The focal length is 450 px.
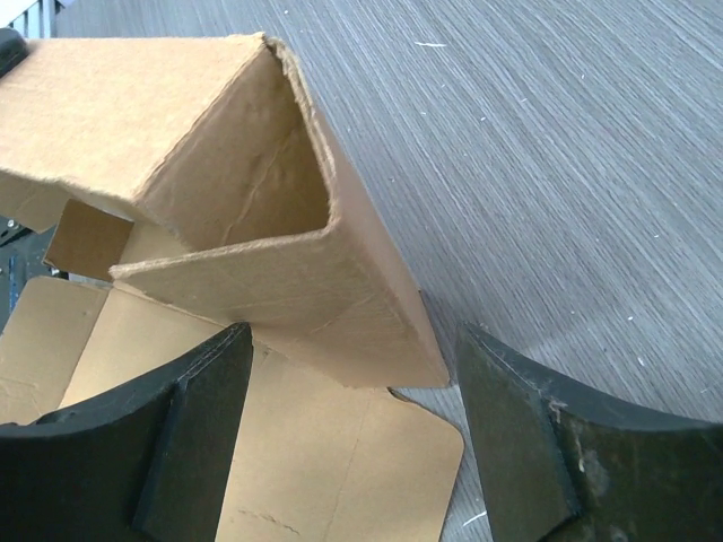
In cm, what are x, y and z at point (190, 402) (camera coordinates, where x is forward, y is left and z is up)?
(9.6, 3.6, -2.7)

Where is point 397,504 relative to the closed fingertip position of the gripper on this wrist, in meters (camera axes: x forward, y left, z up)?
(0.087, -0.025, -0.105)

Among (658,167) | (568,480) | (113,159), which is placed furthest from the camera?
(658,167)

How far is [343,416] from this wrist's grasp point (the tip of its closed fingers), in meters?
0.131

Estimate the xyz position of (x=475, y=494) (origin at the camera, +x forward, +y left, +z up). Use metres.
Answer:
(0.225, -0.061, -0.111)

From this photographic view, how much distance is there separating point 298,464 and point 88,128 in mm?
215

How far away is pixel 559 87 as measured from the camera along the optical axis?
0.908 ft

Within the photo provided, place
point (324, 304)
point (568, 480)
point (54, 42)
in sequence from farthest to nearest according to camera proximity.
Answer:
1. point (54, 42)
2. point (324, 304)
3. point (568, 480)

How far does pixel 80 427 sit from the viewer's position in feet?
0.210

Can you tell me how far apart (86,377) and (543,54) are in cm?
41.2

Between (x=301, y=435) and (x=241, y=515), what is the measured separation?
0.198ft

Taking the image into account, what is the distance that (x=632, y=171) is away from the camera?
244 mm

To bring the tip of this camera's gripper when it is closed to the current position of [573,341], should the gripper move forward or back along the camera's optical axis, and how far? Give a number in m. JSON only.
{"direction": "forward", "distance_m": 0.079}

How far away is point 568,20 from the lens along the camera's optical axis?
0.289 metres

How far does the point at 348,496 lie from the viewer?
247 mm

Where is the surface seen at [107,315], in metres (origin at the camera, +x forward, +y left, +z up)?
(0.365, 0.205, -0.033)

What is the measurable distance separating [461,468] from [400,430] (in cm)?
3.7

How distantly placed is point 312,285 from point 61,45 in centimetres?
12.3

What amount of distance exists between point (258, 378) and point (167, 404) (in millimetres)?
213

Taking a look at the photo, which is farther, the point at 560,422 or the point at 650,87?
the point at 650,87

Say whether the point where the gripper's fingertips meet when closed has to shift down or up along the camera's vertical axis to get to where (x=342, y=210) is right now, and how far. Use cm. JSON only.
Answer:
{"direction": "up", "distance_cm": 3.2}

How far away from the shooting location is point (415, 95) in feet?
1.043

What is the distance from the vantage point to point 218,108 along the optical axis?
0.107m

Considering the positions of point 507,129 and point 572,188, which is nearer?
point 572,188

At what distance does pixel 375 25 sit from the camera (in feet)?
1.168

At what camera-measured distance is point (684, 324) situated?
0.212 meters

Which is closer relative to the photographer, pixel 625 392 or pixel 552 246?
pixel 625 392
